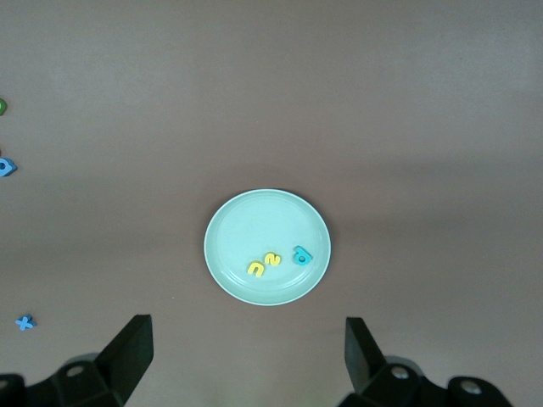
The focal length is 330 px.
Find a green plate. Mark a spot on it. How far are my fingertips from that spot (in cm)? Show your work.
Where the fingertips would meet: at (251, 324), depth ~ 16.4 cm
Green plate: at (254, 225), depth ~ 52.4 cm
Forward = object depth - fingertip depth = 52.4 - 16.4 = 36.0 cm
Right of the fingertips ~ -1.9 cm
Down from the fingertips ~ -2.6 cm
Distance = sqrt(forward**2 + right**2 + down**2) = sqrt(36.0**2 + (-1.9)**2 + (-2.6)**2) = 36.1 cm
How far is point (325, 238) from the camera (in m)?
0.511
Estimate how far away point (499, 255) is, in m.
0.537
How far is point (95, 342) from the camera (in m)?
0.596
